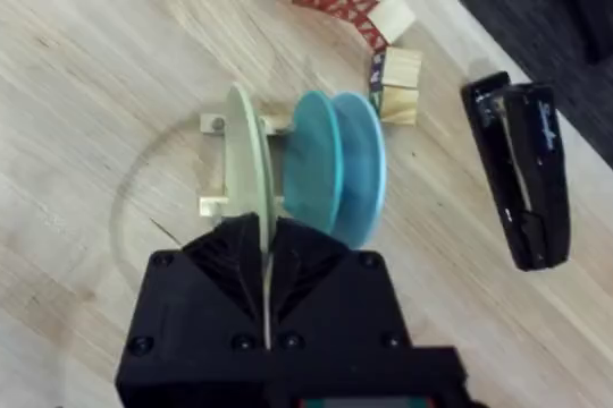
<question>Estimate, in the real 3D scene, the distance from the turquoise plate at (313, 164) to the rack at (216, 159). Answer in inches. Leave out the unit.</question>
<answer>3.9</answer>
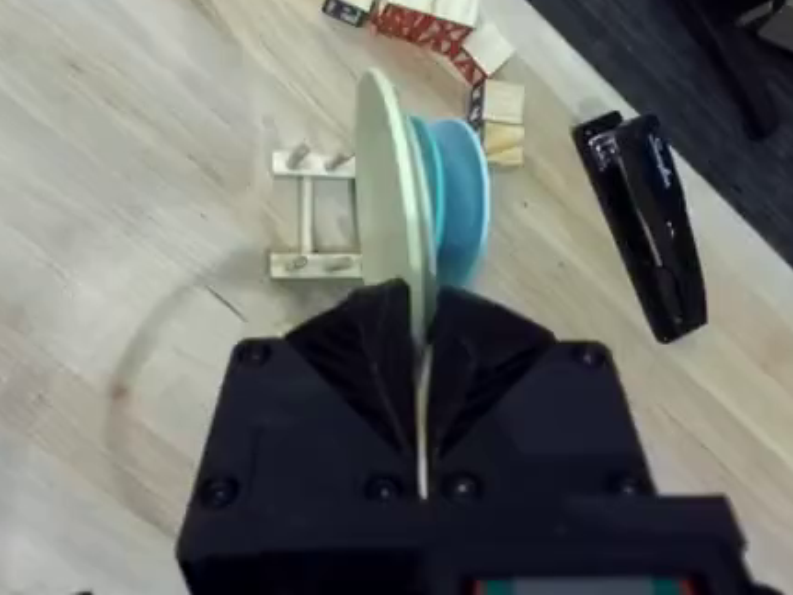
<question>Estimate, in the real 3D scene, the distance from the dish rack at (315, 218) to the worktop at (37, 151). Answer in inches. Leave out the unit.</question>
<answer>6.9</answer>
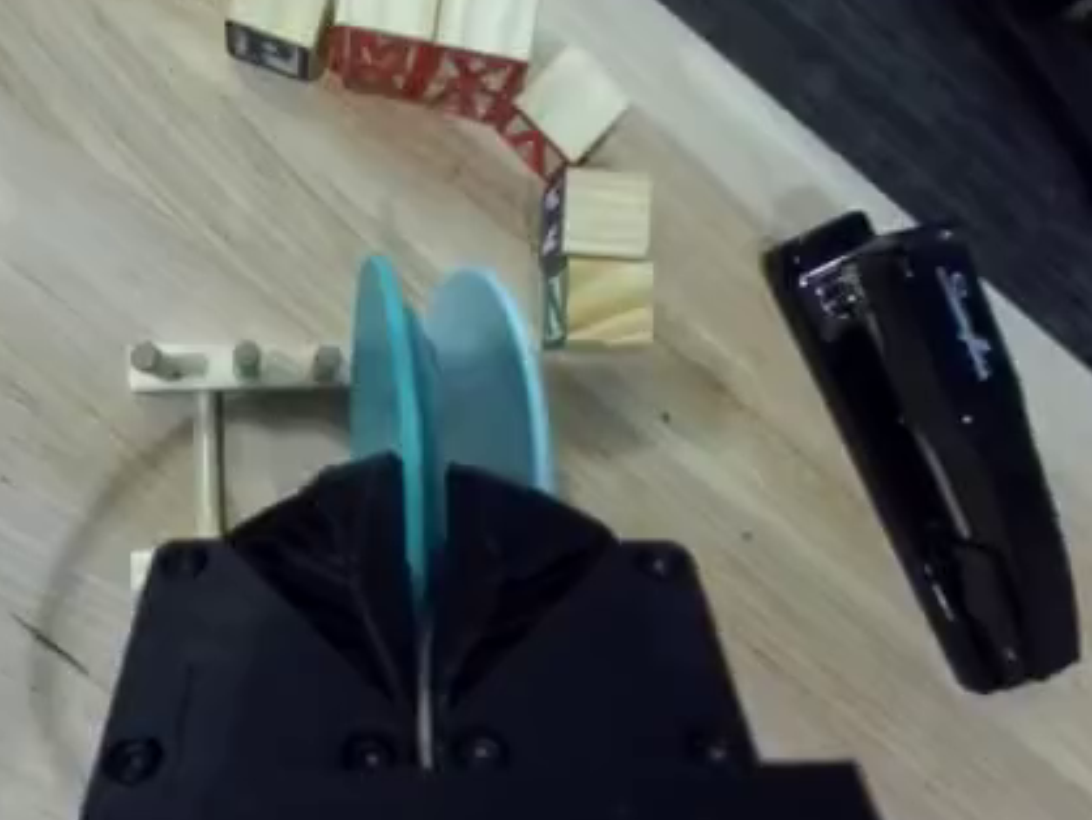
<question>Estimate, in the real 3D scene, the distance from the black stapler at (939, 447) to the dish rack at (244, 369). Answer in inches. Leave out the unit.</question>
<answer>9.2</answer>
